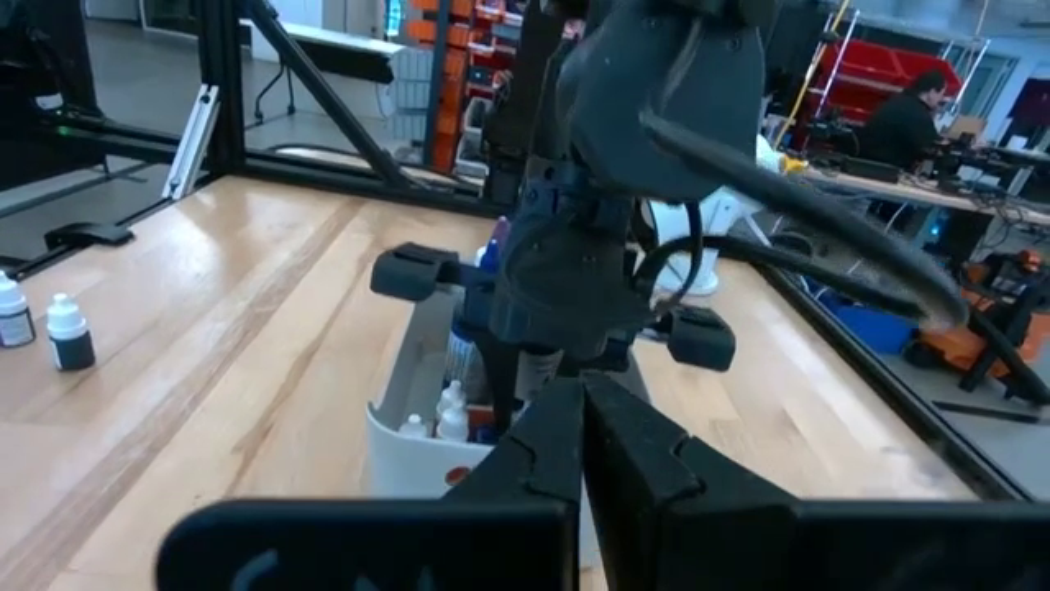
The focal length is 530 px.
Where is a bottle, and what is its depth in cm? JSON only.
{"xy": [17, 319], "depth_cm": 33.4}
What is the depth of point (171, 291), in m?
0.428
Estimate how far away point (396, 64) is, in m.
2.557
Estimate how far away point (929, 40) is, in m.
3.929
